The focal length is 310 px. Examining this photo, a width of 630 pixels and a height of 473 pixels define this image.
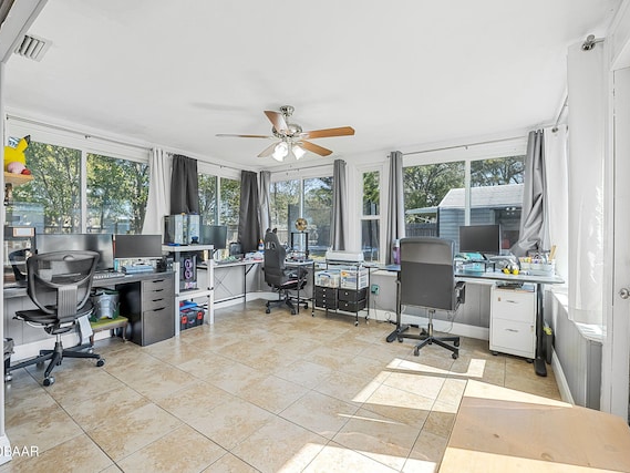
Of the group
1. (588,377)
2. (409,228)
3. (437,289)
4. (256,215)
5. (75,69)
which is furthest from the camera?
(256,215)

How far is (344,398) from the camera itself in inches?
91.9

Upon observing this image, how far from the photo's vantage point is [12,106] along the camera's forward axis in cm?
287

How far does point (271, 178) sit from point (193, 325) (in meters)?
2.93

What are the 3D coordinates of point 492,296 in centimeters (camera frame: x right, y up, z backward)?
(180, -61, -326)

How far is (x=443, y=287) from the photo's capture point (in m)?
3.12

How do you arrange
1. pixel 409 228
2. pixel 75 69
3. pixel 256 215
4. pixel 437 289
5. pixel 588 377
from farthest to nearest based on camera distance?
pixel 256 215 > pixel 409 228 > pixel 437 289 > pixel 75 69 > pixel 588 377

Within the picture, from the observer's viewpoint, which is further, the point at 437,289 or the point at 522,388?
the point at 437,289

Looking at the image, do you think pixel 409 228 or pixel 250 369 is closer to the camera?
pixel 250 369

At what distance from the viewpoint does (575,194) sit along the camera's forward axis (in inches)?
76.3

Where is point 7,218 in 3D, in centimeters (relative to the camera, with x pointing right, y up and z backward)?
(-309, 18, -301)

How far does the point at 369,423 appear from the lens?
2027 millimetres

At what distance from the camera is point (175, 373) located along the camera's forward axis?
2666mm

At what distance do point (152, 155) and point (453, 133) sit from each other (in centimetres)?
385

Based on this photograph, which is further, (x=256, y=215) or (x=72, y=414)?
(x=256, y=215)

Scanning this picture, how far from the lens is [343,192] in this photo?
480cm

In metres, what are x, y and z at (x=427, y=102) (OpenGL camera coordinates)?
(1.04, 1.24, -2.92)

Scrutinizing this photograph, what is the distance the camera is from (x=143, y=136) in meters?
3.83

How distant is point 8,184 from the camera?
2625 millimetres

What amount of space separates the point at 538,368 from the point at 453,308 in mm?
821

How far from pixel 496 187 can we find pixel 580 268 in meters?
2.29

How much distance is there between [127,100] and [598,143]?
3511 mm

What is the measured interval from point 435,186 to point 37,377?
15.6 feet
